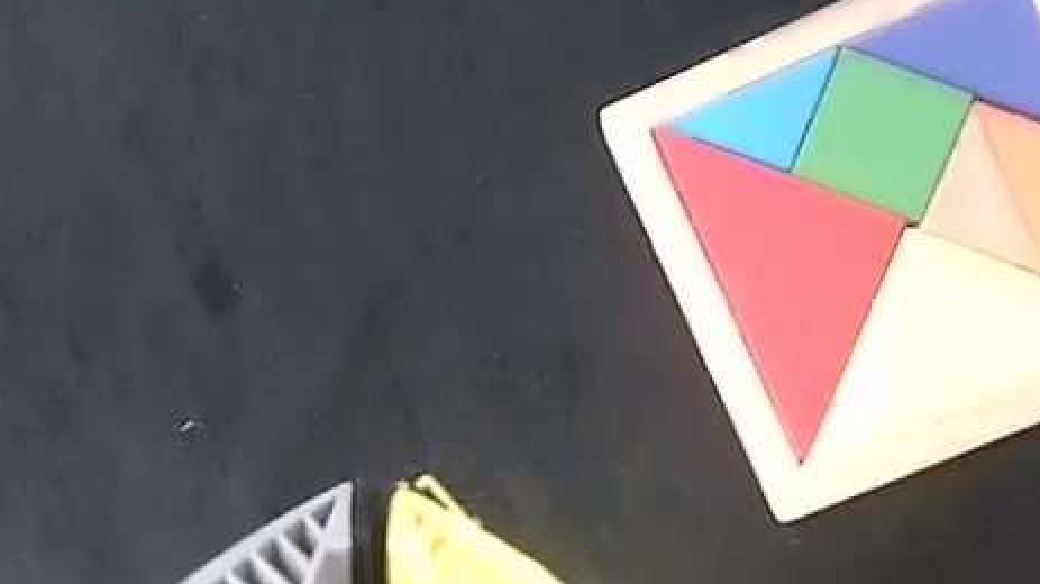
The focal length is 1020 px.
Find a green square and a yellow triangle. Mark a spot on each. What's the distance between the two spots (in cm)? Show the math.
Green square: at (881, 135), depth ≈ 26.6 cm
Yellow triangle: at (962, 331), depth ≈ 26.6 cm
Gap in the image plane ≈ 5.5 cm
Depth gap = 26.6 − 26.6 = 0.0 cm
Straight-line distance = √(gap in the image plane² + depth gap²) = √(5.5² + 0.0²) = 5.5 cm
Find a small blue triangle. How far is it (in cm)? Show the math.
Pixel: (758, 122)
Edges: (750, 83), (788, 169)
Size in pixels = √((788 − 750)² + (169 − 83)²) = 94 px
Real size ≈ 2.5 cm
Distance = focal length × real size / size in pixels = 1020 × 2.5 / 94 = 27.1 cm
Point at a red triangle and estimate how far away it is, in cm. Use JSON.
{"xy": [796, 252], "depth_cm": 27.0}
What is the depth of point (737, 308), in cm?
27.2
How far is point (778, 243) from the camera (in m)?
0.27
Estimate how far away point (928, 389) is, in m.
0.27
